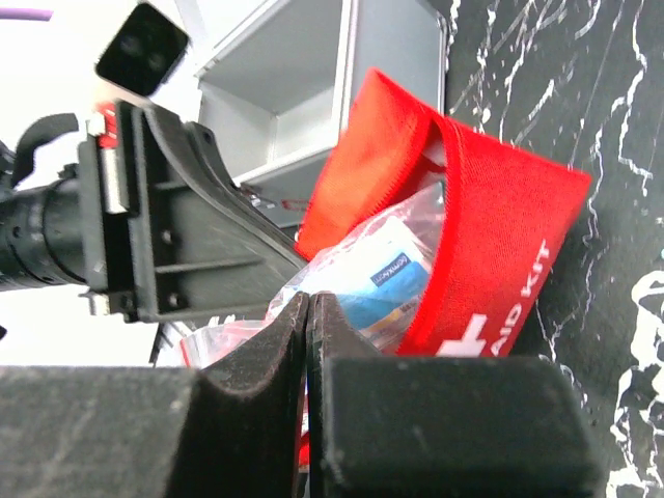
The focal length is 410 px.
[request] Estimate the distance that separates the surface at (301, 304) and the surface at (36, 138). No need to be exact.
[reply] 17 cm.
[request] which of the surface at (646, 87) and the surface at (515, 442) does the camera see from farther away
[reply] The surface at (646, 87).
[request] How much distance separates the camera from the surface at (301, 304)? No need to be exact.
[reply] 13 cm.
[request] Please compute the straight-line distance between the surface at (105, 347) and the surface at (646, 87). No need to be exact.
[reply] 71 cm.
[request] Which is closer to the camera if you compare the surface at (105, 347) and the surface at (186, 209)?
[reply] The surface at (186, 209).
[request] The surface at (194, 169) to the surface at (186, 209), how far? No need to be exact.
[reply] 2 cm.
